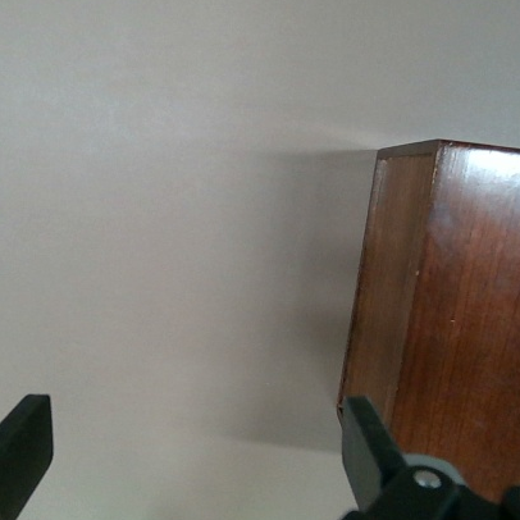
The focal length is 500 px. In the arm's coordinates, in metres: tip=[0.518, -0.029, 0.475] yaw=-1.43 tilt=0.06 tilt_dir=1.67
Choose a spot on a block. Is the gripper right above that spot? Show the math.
Block: at (489, 347)
Where the gripper would land: (241, 250)
Gap right in the picture: about 0.220 m
Gap up in the picture: about -0.063 m
Picture right, in the arm's axes = (cos(yaw), sin(yaw)) = (cos(-1.43), sin(-1.43)) = (0.140, -0.990)
Picture up, in the arm's axes = (-sin(yaw), cos(yaw)) = (0.990, 0.140)
Move = gap right * picture right + gap up * picture up = 0.220 * (0.140, -0.990) + (-0.063) * (0.990, 0.140) = (-0.032, -0.227) m
Target = tip + move = (0.518, -0.029) + (-0.032, -0.227) = (0.486, -0.256) m
Length of the move = sqrt((-0.032)^2 + (-0.227)^2) = 0.229 m
Lined up (within 0.02 m)? 0.229 >= 0.02, so no
